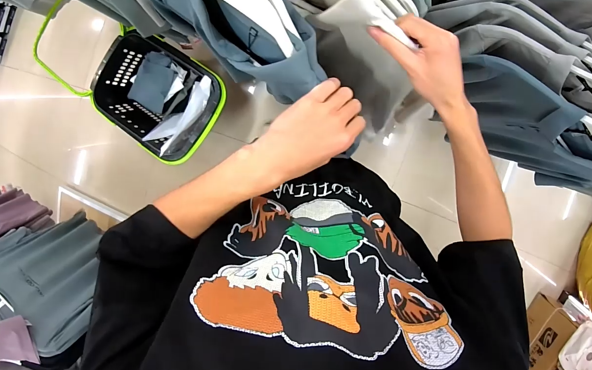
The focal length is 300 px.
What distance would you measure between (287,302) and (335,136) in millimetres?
188

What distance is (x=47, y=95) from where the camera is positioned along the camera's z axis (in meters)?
1.256

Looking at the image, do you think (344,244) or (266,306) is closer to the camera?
(266,306)

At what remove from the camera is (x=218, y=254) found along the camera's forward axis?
0.314 m

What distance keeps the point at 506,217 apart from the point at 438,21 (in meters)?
0.411

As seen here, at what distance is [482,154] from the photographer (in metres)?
0.325

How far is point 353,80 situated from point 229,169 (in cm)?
30.7

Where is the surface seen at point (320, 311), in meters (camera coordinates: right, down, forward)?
(0.020, 0.097, 0.218)

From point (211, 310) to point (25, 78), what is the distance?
6.727 ft

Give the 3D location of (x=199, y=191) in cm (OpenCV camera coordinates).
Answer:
(-10.6, 0.7, 32.1)

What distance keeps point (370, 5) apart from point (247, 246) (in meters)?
0.303

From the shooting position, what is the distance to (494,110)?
0.520 metres

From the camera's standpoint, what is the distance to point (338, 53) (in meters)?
0.435

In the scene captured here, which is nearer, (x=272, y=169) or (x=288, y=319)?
(x=288, y=319)

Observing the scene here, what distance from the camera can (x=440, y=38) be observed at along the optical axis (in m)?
0.273

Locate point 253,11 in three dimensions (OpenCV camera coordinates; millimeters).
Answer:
(-42, -183, 277)

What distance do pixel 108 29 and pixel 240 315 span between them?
6.075ft

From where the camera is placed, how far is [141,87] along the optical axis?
1.083 m

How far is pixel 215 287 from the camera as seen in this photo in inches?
10.12

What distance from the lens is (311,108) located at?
329mm
